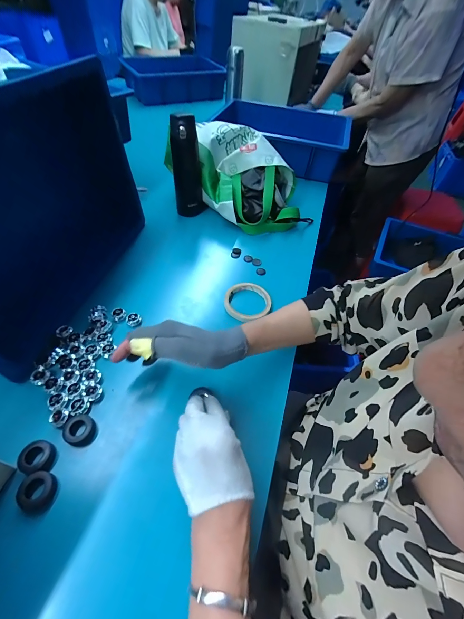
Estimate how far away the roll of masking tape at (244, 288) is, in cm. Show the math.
Endpoints: (223, 302), (271, 302)
Real size ≈ 9.5 cm
Size in pixels = 271 - 223 = 48 px
Focal length ≈ 270 px
Distance from the camera = focal length × real size / size in pixels = 270 × 9.5 / 48 = 53.4 cm
